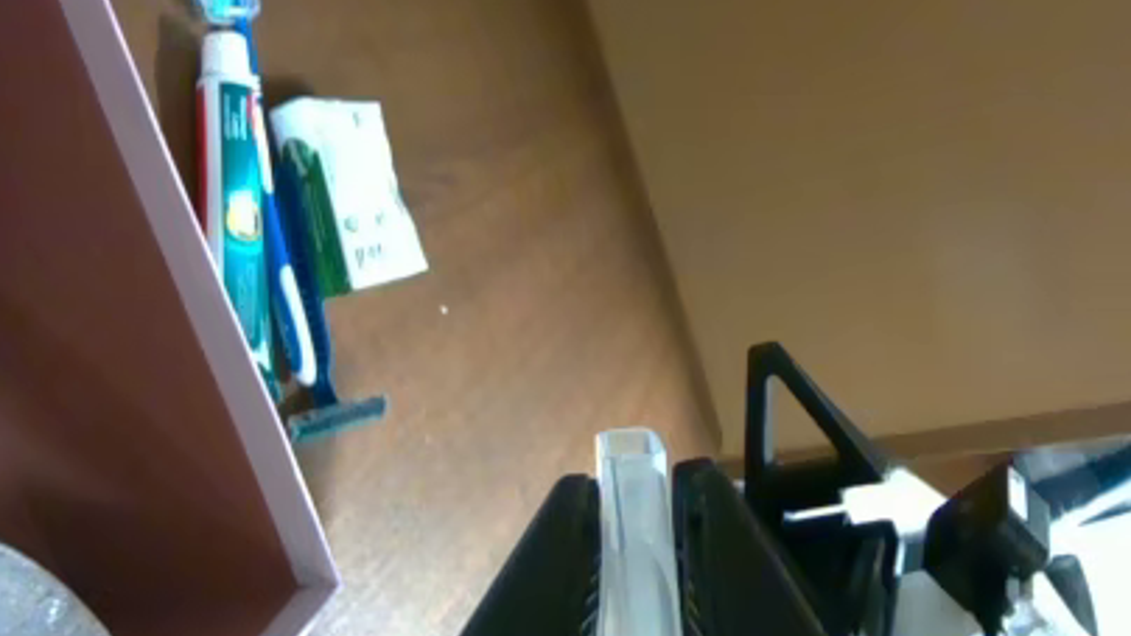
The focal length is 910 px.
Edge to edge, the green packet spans five centimetres.
